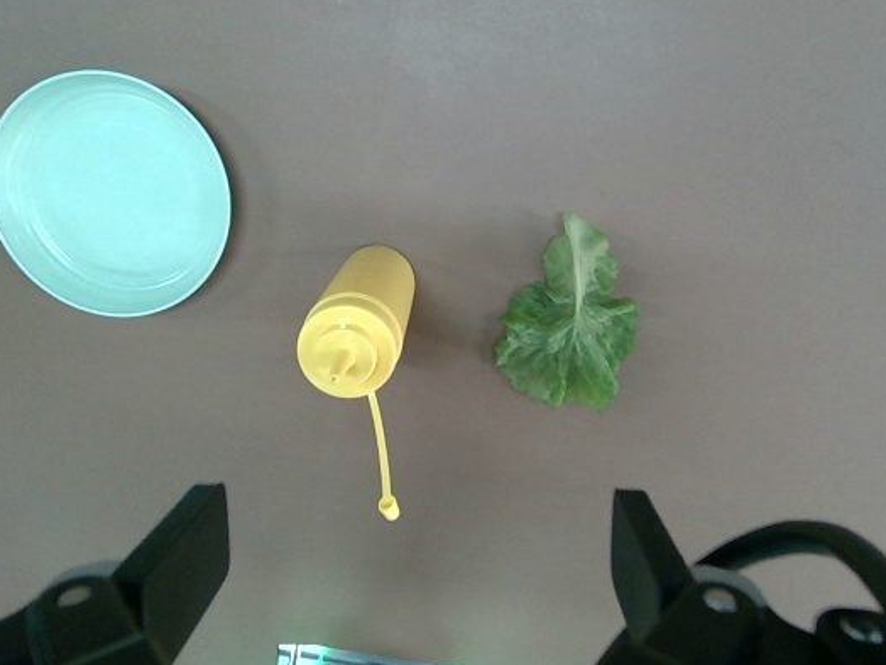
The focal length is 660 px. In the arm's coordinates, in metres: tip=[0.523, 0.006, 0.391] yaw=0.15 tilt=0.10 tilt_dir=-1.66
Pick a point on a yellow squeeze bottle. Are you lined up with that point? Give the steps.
Yellow squeeze bottle: pixel (350, 339)
Going straight down, the gripper lands at: (461, 238)
Error right in the picture ≈ -0.063 m
Error up in the picture ≈ -0.031 m
Picture right, in the arm's axes = (cos(yaw), sin(yaw)) = (cos(0.15), sin(0.15)) = (0.989, 0.149)
Picture up, in the arm's axes = (-sin(yaw), cos(yaw)) = (-0.149, 0.989)
Move = error right × picture right + error up × picture up = -0.063 × (0.989, 0.149) + (-0.031) × (-0.149, 0.989) = (-0.058, -0.040) m
New position = tip + move = (0.523, 0.006) + (-0.058, -0.040) = (0.465, -0.034) m
Distance to move = √((-0.058)² + (-0.040)²) = 0.070 m
Lined up (within 0.02 m)? 0.070 ≥ 0.02, so no
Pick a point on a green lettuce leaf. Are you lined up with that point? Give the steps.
Green lettuce leaf: pixel (568, 339)
Going straight down, the gripper lands at: (461, 238)
Error right in the picture ≈ 0.088 m
Error up in the picture ≈ -0.084 m
Picture right, in the arm's axes = (cos(yaw), sin(yaw)) = (cos(0.15), sin(0.15)) = (0.989, 0.149)
Picture up, in the arm's axes = (-sin(yaw), cos(yaw)) = (-0.149, 0.989)
Move = error right × picture right + error up × picture up = 0.088 × (0.989, 0.149) + (-0.084) × (-0.149, 0.989) = (0.100, -0.070) m
New position = tip + move = (0.523, 0.006) + (0.100, -0.070) = (0.623, -0.064) m
Distance to move = √(0.100² + (-0.070)²) = 0.122 m
Lined up (within 0.02 m)? 0.122 ≥ 0.02, so no
